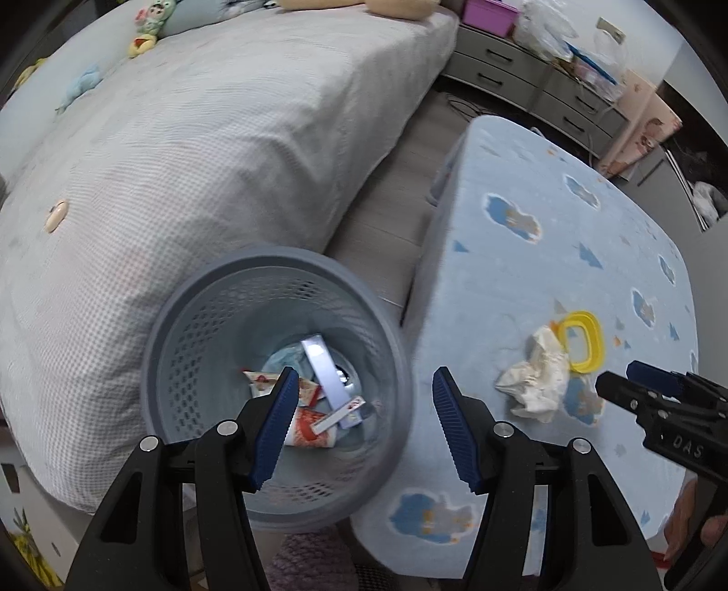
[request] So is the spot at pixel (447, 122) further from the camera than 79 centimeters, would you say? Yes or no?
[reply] yes
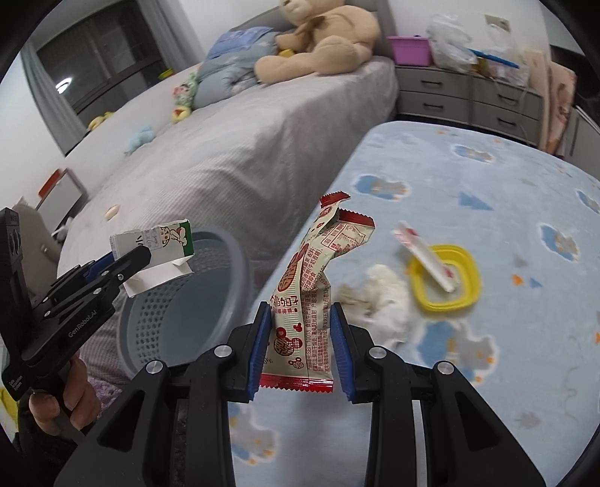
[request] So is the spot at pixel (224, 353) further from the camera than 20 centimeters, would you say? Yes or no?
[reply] no
